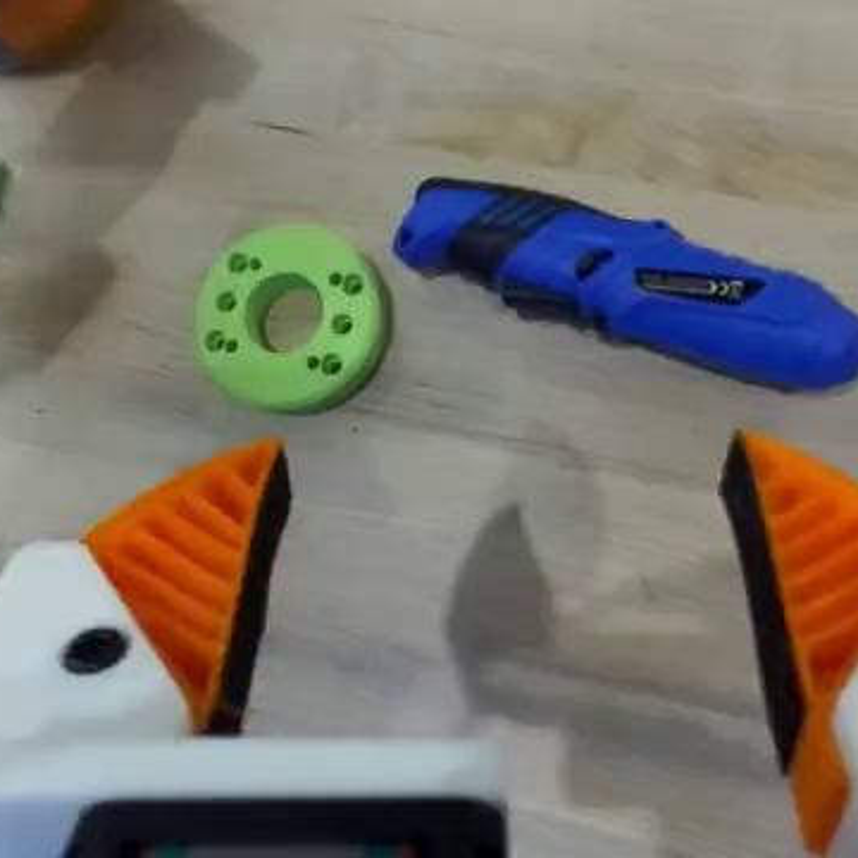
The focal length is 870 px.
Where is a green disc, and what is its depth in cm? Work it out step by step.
Location: (280, 260)
Opposite edges: (196, 319), (387, 319)
Size in pixels = 387 − 196 = 191 px
Actual size ≈ 9.0 cm
Depth = focal length × actual size / size in pixels = 870 × 9.0 / 191 = 41.0 cm
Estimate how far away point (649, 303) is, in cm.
35.7
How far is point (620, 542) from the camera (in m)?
0.38
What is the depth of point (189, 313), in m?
0.43
